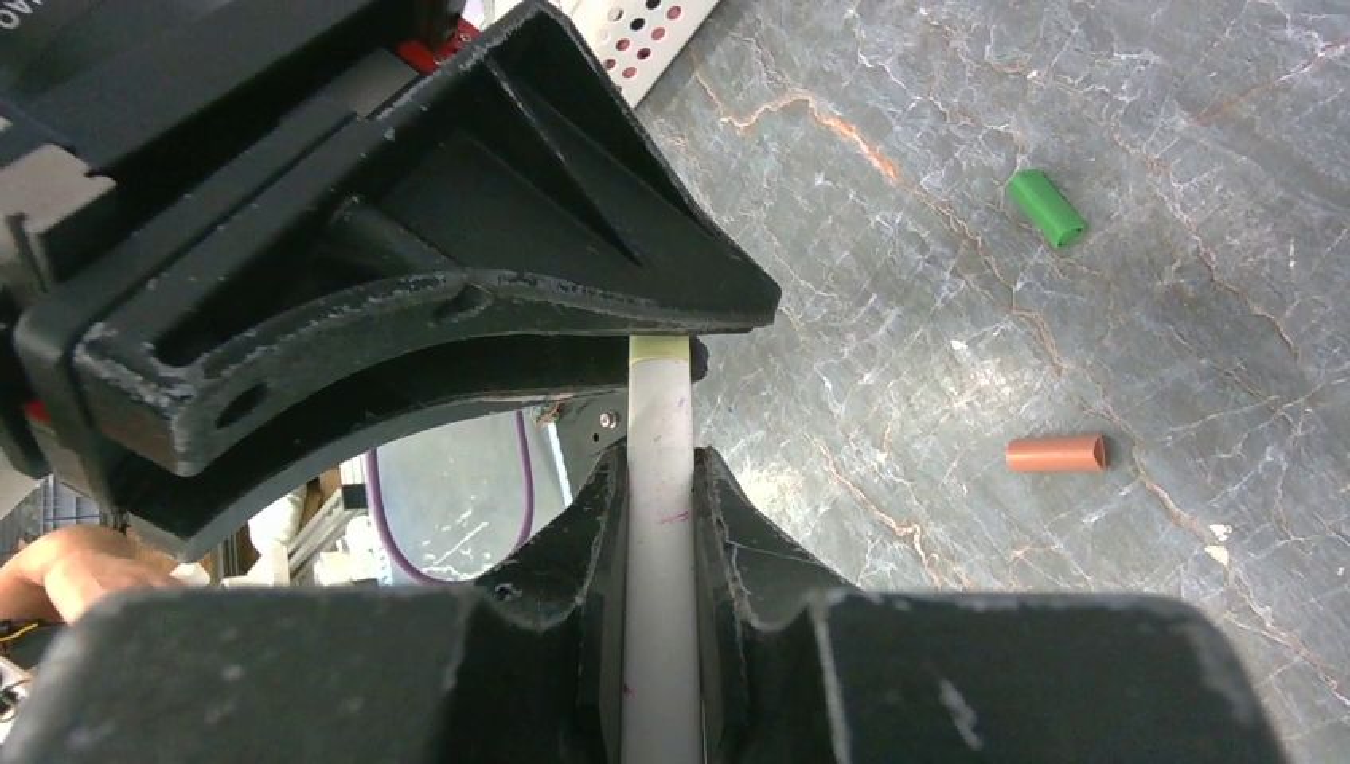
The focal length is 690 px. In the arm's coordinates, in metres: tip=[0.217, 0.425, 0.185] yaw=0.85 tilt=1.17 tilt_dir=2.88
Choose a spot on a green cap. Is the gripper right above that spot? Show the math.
Green cap: pixel (1033, 191)
Going straight down, the gripper lands at: (664, 461)
Gap right in the image ≈ 0.026 m
Gap up in the image ≈ 0.096 m
Image right, in the arm's axes = (cos(yaw), sin(yaw)) = (cos(0.85), sin(0.85)) = (0.660, 0.751)
Image up, in the arm's axes = (-sin(yaw), cos(yaw)) = (-0.751, 0.660)
Move = gap right × image right + gap up × image up = 0.026 × (0.660, 0.751) + 0.096 × (-0.751, 0.660) = (-0.055, 0.083) m
New position = tip + move = (0.217, 0.425) + (-0.055, 0.083) = (0.162, 0.508) m
Distance to move = √((-0.055)² + 0.083²) = 0.100 m
Lined up (within 0.02 m)? 0.100 ≥ 0.02, so no
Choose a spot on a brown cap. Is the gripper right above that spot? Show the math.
Brown cap: pixel (1043, 454)
Going straight down, the gripper lands at: (664, 461)
Gap right in the image ≈ 0.024 m
Gap up in the image ≈ 0.000 m
Image right, in the arm's axes = (cos(yaw), sin(yaw)) = (cos(0.85), sin(0.85)) = (0.660, 0.751)
Image up, in the arm's axes = (-sin(yaw), cos(yaw)) = (-0.751, 0.660)
Move = gap right × image right + gap up × image up = 0.024 × (0.660, 0.751) + 0.000 × (-0.751, 0.660) = (0.016, 0.018) m
New position = tip + move = (0.217, 0.425) + (0.016, 0.018) = (0.233, 0.443) m
Distance to move = √(0.016² + 0.018²) = 0.024 m
Lined up (within 0.02 m)? 0.024 ≥ 0.02, so no
